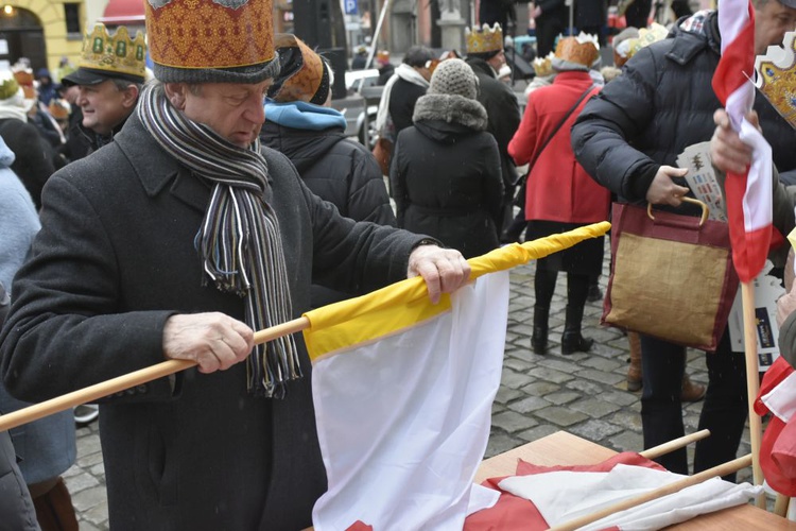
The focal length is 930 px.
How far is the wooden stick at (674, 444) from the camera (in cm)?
260.9
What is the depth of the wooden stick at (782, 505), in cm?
239.5
